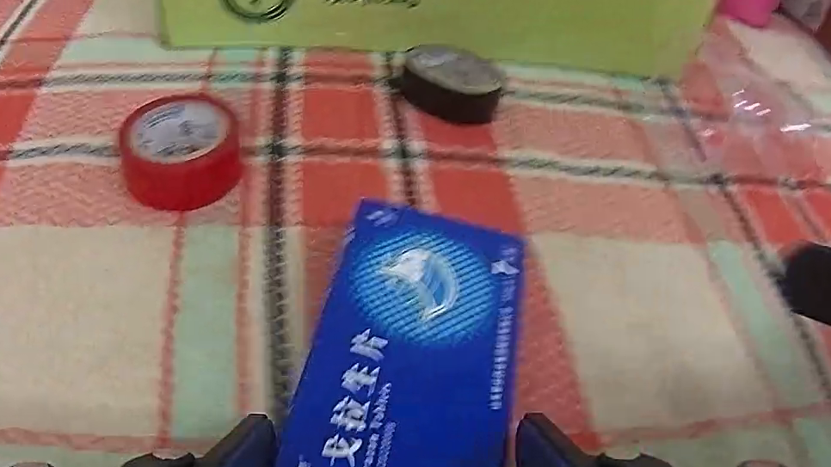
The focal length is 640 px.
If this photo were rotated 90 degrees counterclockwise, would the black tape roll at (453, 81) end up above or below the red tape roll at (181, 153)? above
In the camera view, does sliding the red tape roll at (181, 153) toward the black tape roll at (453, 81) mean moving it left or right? right
